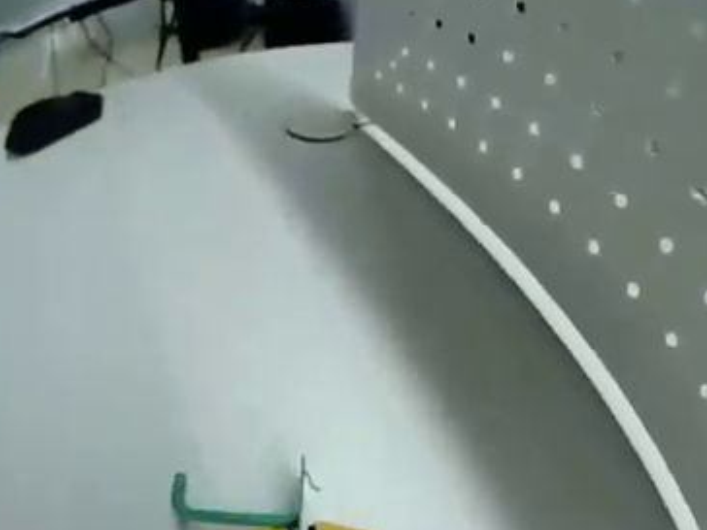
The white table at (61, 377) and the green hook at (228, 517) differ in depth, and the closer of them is the green hook.
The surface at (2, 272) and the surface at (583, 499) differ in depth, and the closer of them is the surface at (583, 499).
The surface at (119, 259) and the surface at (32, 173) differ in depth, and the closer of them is the surface at (119, 259).
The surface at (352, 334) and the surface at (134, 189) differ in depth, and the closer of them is the surface at (352, 334).
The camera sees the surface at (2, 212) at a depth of 21.6 cm.
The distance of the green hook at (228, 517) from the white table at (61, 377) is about 9.6 cm.
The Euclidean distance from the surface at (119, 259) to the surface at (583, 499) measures 24.6 cm.
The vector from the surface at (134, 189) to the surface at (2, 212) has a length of 11.2 cm.
